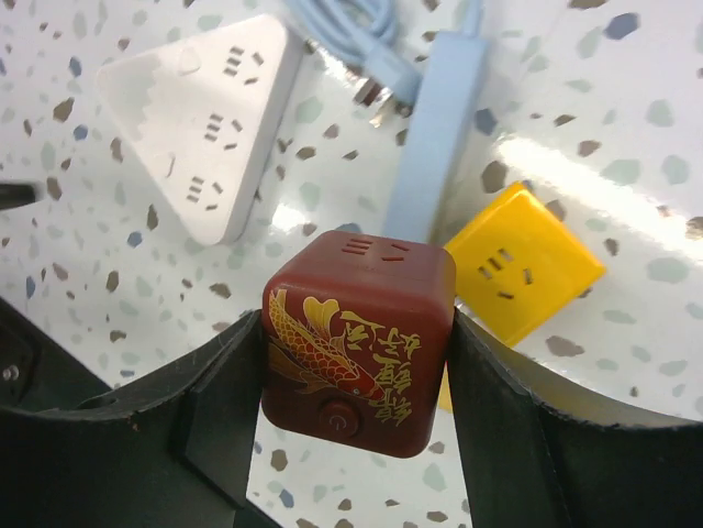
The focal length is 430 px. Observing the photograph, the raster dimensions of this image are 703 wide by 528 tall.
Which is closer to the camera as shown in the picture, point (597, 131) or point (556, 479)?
point (556, 479)

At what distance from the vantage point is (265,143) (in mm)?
286

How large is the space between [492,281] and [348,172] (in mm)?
126

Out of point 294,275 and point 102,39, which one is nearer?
point 294,275

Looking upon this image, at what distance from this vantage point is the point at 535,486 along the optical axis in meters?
0.070

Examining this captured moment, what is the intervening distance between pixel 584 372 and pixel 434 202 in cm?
13.7

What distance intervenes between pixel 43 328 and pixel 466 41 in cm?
42.9

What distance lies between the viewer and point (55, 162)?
0.366m

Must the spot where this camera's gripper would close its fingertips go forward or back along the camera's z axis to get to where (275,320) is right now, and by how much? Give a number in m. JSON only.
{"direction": "back", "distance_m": 0.022}

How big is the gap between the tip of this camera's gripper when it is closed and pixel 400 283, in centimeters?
3.1

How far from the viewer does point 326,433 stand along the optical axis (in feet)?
0.447

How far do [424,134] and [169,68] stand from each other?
0.553 ft

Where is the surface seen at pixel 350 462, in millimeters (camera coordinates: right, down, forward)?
(-7, 139, 313)

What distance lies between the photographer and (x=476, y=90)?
0.719ft

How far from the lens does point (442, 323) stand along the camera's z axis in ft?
0.386

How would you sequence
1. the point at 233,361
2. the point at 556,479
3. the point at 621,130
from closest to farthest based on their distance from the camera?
the point at 556,479 → the point at 233,361 → the point at 621,130

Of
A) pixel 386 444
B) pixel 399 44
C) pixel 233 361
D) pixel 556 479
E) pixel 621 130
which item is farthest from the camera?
pixel 399 44

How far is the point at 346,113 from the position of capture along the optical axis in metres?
0.279

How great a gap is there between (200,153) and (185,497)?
24.0cm

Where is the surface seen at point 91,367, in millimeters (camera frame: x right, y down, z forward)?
(-242, 87, 385)

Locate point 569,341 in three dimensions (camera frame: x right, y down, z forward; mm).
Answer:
(124, 42, 254)

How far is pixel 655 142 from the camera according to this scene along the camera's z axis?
22.7cm

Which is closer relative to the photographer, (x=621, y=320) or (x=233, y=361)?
(x=233, y=361)

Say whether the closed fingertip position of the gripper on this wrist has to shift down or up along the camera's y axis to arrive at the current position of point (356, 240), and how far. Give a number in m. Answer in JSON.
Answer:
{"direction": "up", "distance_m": 0.029}

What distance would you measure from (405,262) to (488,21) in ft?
0.601

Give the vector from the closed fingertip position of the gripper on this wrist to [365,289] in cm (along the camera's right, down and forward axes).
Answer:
(0.3, -1.3, -2.9)

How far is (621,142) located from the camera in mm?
232
